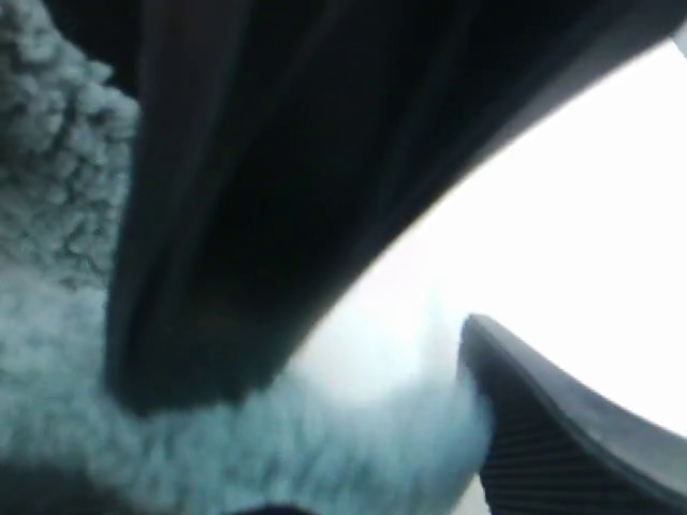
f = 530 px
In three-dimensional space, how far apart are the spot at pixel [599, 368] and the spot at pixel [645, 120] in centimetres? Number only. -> 13.8
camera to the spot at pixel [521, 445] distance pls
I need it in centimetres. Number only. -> 8.7
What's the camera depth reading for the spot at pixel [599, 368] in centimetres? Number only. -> 18.4
